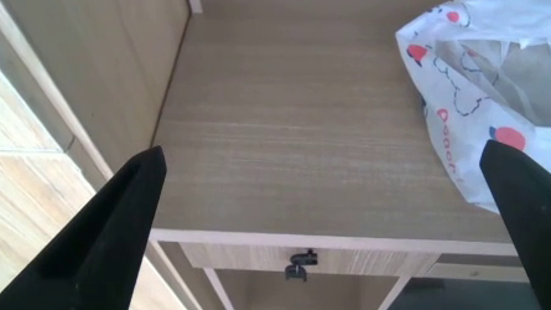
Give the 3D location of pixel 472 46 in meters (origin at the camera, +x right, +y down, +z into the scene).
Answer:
(0.244, -0.134, 0.510)

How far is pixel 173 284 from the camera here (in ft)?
1.84

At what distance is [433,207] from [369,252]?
3.58 inches

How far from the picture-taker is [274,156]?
43.5 centimetres

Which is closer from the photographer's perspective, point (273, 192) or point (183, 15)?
point (273, 192)

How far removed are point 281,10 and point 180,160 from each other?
0.906ft

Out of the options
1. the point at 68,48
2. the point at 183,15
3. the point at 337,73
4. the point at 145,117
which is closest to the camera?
the point at 68,48

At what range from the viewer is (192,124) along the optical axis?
46.4 cm

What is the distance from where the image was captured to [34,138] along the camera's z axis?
292 mm

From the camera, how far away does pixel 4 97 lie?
0.26 m

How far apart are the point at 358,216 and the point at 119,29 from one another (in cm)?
27.5

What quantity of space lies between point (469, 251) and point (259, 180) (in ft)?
0.70

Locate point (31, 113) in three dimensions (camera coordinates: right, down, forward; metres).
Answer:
(-0.158, -0.027, 0.271)

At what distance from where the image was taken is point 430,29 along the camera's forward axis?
1.530 ft

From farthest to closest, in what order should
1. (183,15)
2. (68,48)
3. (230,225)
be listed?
1. (183,15)
2. (230,225)
3. (68,48)

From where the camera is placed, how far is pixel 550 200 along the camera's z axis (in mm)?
95

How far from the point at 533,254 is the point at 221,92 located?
42.3 cm

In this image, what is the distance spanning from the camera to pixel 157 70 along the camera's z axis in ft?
1.53

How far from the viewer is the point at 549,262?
94mm

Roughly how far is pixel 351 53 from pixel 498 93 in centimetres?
17.8

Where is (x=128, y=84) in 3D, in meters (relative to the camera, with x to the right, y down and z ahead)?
(-0.137, -0.065, 0.389)

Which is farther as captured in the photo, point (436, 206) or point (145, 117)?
point (145, 117)

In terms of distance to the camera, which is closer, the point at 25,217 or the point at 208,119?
the point at 25,217
